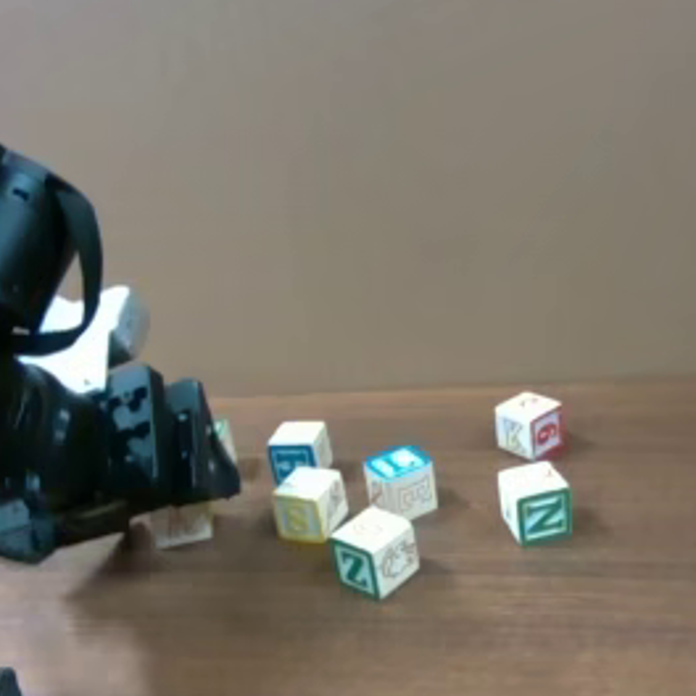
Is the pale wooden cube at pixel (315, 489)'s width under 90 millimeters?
Yes.

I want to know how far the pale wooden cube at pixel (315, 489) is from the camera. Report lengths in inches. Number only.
18.4

